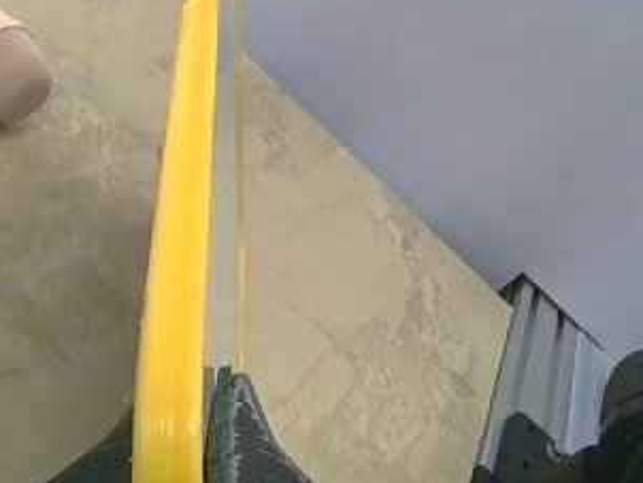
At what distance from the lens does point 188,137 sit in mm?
107

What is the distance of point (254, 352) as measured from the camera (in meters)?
0.454

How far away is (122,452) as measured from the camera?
0.311 feet

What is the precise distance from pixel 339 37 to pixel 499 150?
163 mm

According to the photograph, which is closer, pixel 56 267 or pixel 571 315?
pixel 56 267

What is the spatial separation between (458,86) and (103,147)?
33.1 cm

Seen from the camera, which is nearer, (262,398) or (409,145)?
(262,398)

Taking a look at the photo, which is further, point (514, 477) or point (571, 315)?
point (571, 315)

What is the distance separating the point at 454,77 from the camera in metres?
0.694

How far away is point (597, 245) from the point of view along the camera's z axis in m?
0.723

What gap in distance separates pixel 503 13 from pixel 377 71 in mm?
110

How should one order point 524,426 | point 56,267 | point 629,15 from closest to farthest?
point 56,267 → point 524,426 → point 629,15

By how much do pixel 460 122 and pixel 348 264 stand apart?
0.648 ft

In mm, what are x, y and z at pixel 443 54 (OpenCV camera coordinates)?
(98, -152, 689)

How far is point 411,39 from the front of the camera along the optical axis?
2.268 feet

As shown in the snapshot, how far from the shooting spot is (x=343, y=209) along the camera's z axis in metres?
0.630

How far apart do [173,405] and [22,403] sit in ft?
0.923

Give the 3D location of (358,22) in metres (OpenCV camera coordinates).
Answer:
(0.030, -0.182, 0.696)

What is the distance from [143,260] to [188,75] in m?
0.335

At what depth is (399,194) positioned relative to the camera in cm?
74.5

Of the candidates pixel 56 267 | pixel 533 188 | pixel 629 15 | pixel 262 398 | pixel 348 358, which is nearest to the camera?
pixel 56 267

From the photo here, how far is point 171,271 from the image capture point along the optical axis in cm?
9.0

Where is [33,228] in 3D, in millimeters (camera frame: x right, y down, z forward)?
(-143, -6, 401)
